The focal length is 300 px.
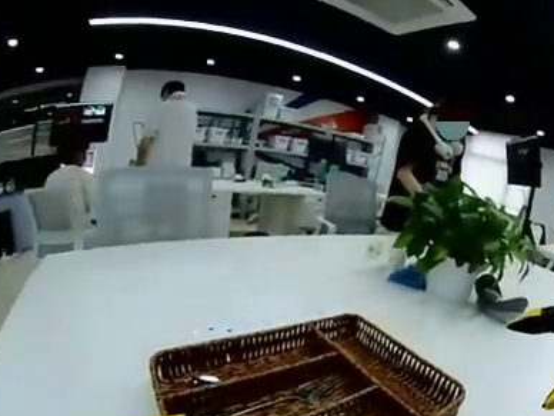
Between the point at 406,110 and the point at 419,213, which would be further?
the point at 406,110

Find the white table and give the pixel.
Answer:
(73,322)

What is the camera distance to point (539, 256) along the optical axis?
2.202 meters

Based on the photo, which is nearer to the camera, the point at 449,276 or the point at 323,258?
the point at 449,276

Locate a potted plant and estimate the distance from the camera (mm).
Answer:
[461, 229], 591 mm

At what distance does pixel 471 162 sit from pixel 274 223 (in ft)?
12.326

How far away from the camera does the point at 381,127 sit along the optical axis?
17.668 feet

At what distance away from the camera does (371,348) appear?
17.03 inches

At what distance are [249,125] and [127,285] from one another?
4.117 metres

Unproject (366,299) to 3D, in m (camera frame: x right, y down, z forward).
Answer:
(0.206, 0.212, 0.657)

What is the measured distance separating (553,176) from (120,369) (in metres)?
5.657

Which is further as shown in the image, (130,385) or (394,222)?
(394,222)

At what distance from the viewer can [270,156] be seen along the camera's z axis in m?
4.658

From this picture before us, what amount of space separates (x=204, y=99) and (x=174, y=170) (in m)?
3.918

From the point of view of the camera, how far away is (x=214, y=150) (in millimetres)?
4383

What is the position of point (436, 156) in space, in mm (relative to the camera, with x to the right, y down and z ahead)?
(827, -312, 1453)

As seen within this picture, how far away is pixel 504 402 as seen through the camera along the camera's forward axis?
0.941 feet

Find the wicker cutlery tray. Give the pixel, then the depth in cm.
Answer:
(416, 372), 35.0 cm

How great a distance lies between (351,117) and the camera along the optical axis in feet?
17.704

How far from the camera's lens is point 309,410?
0.999 feet
